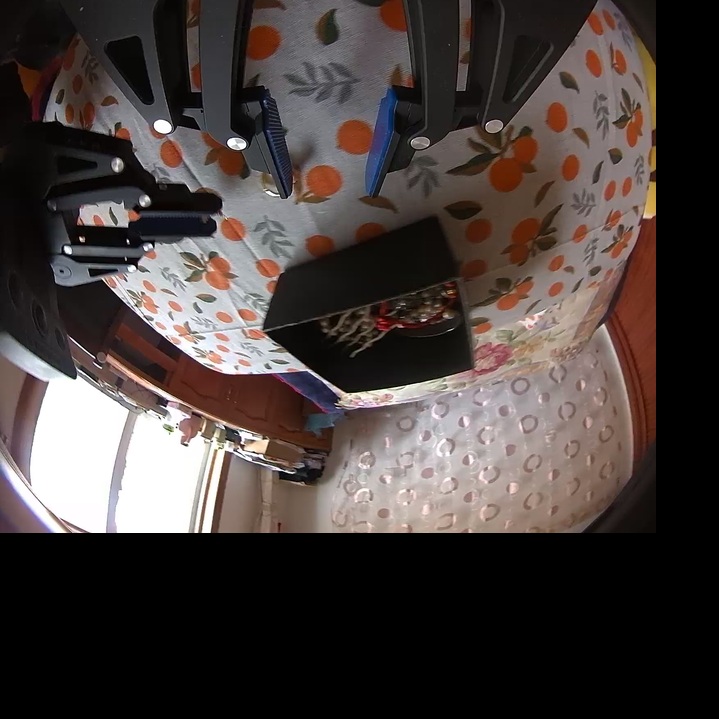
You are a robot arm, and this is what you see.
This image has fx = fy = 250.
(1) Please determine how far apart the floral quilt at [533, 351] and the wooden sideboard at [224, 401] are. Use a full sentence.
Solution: As the crow flies, the floral quilt at [533, 351] to the wooden sideboard at [224, 401] is 1595 mm.
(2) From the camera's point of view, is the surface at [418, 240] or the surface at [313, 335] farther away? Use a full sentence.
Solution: Of the two, the surface at [313, 335] and the surface at [418, 240], the farther is the surface at [313, 335].
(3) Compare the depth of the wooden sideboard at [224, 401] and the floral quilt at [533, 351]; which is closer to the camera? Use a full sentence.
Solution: Between the wooden sideboard at [224, 401] and the floral quilt at [533, 351], the lens is nearest to the floral quilt.
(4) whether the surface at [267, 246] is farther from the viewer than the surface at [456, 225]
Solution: Yes.
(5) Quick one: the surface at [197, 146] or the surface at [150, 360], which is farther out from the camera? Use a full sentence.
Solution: Between the surface at [150, 360] and the surface at [197, 146], the greater distance from the camera belongs to the surface at [150, 360].
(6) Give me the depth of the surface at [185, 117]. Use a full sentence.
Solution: From where the picture was taken, the surface at [185, 117] is about 67 mm away.
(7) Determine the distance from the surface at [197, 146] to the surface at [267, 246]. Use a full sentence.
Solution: Measured point to point, the surface at [197, 146] and the surface at [267, 246] are 91 mm apart.
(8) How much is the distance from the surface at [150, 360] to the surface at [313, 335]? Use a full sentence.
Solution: From the surface at [150, 360] to the surface at [313, 335] it is 1225 mm.
